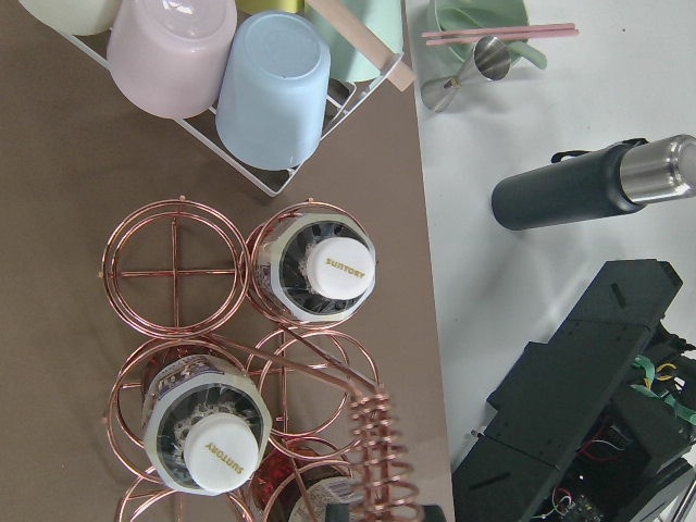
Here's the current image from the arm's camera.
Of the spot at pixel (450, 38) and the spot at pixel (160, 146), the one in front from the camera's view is the spot at pixel (160, 146).
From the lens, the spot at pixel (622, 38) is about 754 mm away.
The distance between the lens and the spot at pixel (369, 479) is 234 mm.
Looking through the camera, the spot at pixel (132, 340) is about 406 mm away.
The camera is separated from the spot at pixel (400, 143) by 499 mm.
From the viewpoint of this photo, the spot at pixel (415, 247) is 500 mm away.
